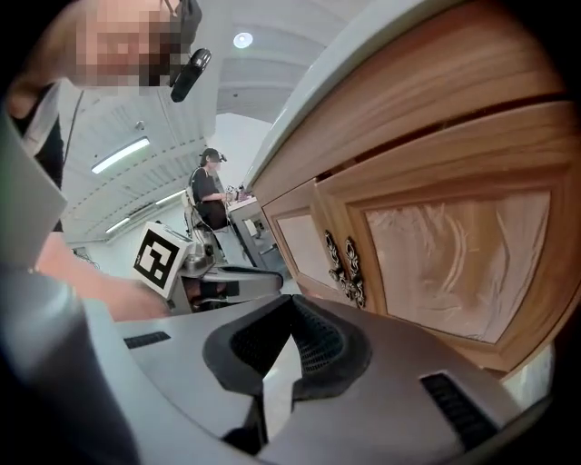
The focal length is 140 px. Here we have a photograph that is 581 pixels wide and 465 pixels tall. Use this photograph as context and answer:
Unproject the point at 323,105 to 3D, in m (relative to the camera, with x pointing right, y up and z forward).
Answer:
(0.034, 0.127, 0.114)

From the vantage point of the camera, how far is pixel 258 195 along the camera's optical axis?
1.293ft

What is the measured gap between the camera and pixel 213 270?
169mm

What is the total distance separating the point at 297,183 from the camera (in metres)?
0.219

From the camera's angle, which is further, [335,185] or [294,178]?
[294,178]

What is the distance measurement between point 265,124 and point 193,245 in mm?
5062

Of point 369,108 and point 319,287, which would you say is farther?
point 319,287

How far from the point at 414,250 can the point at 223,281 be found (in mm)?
213

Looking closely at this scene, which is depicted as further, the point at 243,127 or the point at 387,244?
the point at 243,127

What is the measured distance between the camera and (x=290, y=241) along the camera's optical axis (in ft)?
1.279

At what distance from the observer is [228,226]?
1297 mm

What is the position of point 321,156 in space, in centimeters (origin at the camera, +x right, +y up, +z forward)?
(3.7, 8.5, 15.3)

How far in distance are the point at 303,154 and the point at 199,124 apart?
348.0 centimetres

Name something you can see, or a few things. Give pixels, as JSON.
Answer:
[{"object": "round lamp", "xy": [242, 41]}, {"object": "strip light", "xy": [123, 153]}]

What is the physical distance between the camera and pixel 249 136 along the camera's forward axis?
11.398 feet

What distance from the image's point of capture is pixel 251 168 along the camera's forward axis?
11.91 inches

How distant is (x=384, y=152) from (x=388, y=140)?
0.011m

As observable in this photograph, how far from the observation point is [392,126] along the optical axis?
78 mm
